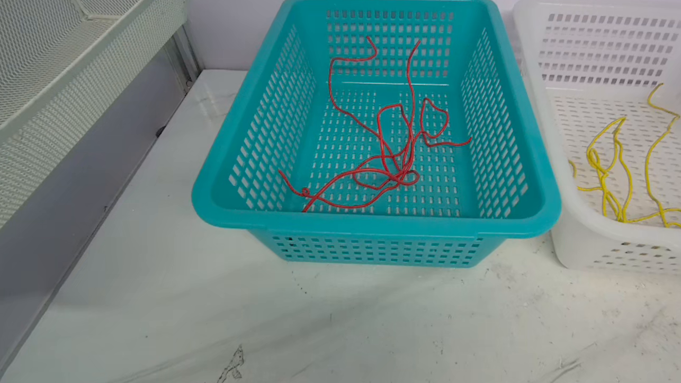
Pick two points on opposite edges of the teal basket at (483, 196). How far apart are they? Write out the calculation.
True span ≈ 26.0 cm
Edge pixels: (224, 122), (539, 134)
Span in pixels = √((539 − 224)² + (134 − 122)²) = 315 px
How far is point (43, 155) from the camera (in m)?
0.209
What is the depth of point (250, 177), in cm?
31.3
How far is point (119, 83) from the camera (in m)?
0.268
